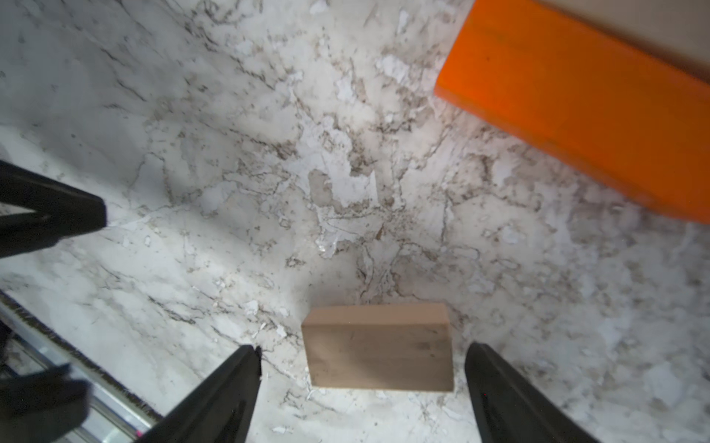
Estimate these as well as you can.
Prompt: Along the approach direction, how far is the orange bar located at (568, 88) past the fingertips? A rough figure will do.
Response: around 0.02m

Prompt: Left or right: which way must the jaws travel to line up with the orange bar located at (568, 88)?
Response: right

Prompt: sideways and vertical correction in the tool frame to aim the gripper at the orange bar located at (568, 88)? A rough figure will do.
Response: right 0.06m / up 0.09m

